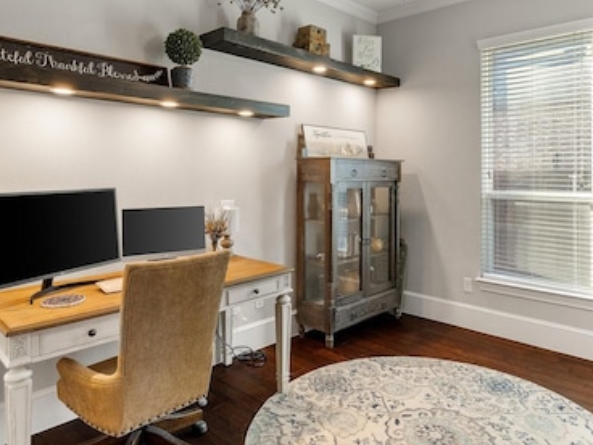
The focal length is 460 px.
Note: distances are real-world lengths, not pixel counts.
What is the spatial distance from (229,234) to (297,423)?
4.01 ft

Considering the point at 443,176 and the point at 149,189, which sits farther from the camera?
the point at 443,176

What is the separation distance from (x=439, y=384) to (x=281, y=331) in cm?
109

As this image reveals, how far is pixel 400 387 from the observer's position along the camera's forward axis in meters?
2.97

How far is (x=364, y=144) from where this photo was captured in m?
4.32

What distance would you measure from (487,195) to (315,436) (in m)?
2.44

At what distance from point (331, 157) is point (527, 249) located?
1765 millimetres

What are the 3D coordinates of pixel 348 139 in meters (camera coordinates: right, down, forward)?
(0.50, -0.78, 4.15)

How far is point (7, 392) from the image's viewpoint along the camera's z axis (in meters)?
1.84

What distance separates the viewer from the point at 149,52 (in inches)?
112

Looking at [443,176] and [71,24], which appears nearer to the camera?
[71,24]

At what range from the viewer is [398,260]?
424 centimetres

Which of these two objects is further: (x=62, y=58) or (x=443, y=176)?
(x=443, y=176)

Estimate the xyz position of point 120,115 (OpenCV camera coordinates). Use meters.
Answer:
(-1.04, -0.65, 2.74)

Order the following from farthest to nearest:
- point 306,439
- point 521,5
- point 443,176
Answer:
point 443,176 > point 521,5 > point 306,439

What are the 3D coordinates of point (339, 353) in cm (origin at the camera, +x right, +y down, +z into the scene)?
(34, 98, 355)

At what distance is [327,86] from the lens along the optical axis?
3.99 m

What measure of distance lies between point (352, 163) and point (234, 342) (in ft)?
5.40

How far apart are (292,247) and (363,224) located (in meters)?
0.63

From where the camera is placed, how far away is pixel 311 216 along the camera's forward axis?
3.75 m

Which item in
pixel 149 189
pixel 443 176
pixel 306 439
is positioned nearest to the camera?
pixel 306 439

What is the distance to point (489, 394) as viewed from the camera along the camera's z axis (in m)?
2.87

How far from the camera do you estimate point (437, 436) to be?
244 centimetres
